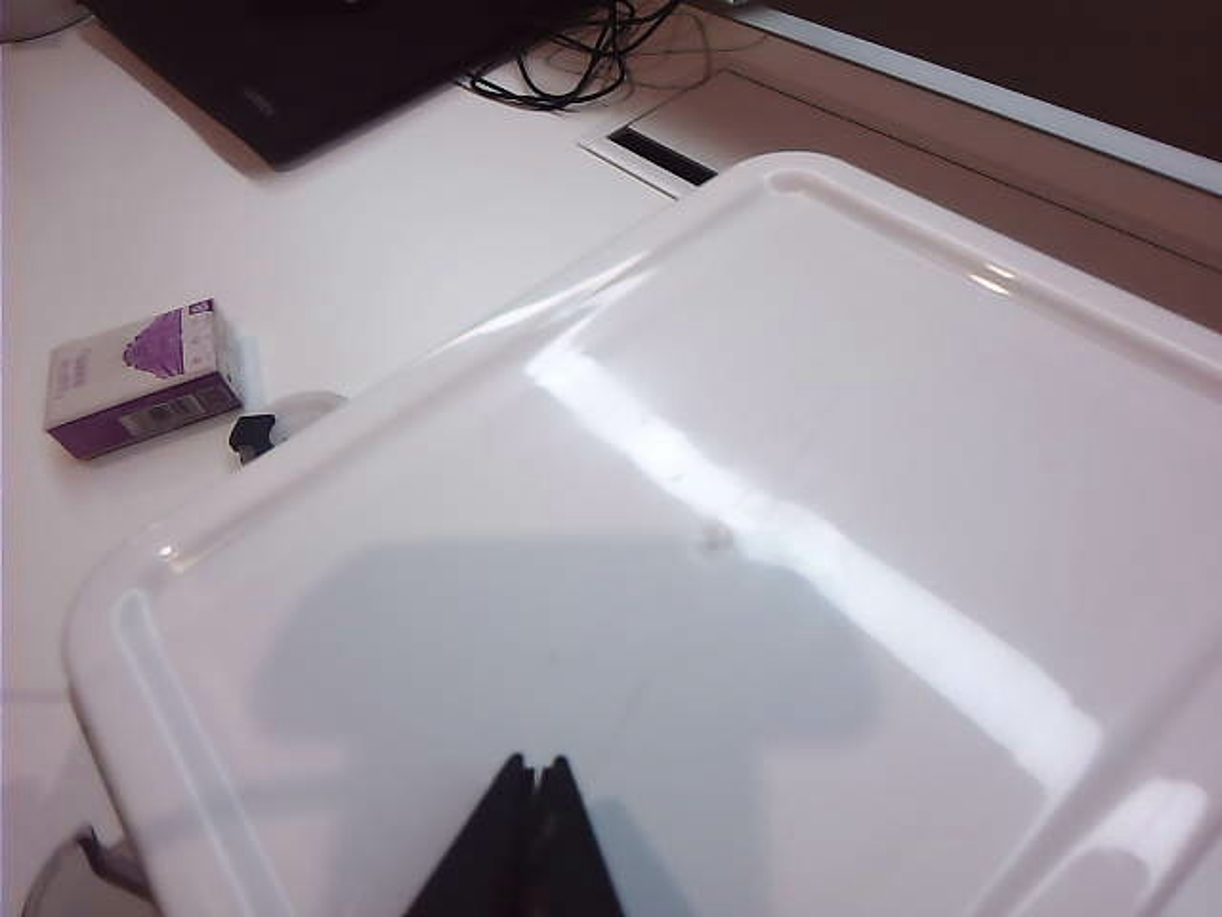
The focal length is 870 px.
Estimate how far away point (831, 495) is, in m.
0.162
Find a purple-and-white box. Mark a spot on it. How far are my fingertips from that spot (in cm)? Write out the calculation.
Where the fingertips would meet: at (540, 793), depth ≈ 9.6 cm
Purple-and-white box: at (128, 383), depth ≈ 37.1 cm
Forward = object depth − fingertip depth = 37.1 − 9.6 = 27.5 cm
Right of the fingertips ≈ -20.1 cm
Down from the fingertips ≈ -6.8 cm
Straight-line distance = √(forward² + right² + down²) = √(27.5² + (-20.1)² + (-6.8)²) = 34.7 cm
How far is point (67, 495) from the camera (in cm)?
37.3
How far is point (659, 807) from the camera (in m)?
0.132
